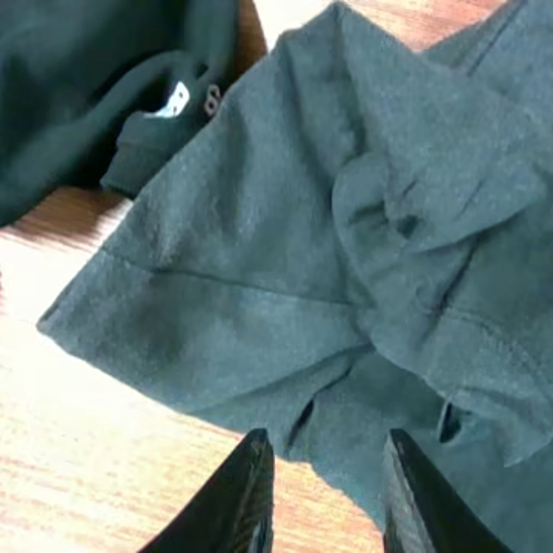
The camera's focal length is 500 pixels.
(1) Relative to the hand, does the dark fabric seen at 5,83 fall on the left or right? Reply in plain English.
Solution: For the dark fabric seen at 5,83, it's left.
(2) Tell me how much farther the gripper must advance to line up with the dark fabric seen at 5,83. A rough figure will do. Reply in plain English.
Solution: Still 4 inches.
